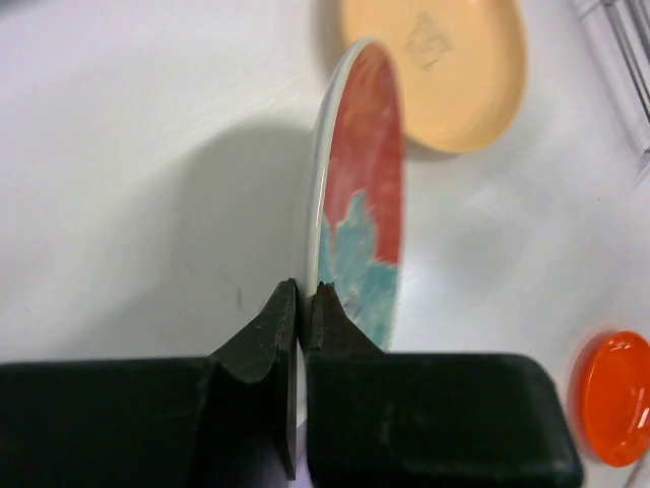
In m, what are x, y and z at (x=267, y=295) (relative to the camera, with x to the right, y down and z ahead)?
(-0.045, 0.037, 0.290)

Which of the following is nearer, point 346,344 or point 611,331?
point 346,344

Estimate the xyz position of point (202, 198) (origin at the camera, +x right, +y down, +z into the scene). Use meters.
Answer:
(-0.087, -0.031, 0.273)

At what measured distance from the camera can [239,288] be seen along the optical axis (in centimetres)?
28.2

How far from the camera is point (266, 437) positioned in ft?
0.20

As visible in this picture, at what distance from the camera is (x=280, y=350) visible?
0.280 feet

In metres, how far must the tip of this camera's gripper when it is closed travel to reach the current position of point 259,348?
0.06

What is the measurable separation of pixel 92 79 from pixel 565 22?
0.48 m

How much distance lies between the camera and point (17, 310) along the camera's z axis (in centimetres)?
22.6

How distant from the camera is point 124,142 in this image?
0.25 metres

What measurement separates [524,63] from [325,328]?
39.0cm

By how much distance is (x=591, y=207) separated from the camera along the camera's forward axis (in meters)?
0.46

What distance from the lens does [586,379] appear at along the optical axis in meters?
0.43

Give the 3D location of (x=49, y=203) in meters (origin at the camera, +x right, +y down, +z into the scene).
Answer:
(-0.166, -0.024, 0.234)

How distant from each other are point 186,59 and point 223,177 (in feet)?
0.27

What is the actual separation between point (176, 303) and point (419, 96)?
0.26 m

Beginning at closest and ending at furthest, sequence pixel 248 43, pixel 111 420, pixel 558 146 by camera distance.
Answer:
pixel 111 420
pixel 248 43
pixel 558 146

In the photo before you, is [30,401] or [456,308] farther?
[456,308]

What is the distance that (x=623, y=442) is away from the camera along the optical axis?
17.93 inches

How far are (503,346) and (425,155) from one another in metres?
0.20

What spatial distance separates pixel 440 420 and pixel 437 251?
33.8 centimetres

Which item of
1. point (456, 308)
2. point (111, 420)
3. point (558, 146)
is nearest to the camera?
point (111, 420)

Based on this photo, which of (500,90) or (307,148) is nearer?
(307,148)

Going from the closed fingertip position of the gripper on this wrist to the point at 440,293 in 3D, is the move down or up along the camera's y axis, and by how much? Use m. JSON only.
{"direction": "down", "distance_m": 0.025}

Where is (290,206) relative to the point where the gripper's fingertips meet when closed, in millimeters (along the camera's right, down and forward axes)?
(-22, -47, 151)

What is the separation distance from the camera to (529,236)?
409mm

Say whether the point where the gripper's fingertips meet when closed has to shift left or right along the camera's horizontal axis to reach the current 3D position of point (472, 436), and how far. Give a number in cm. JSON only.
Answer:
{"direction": "right", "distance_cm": 1.8}
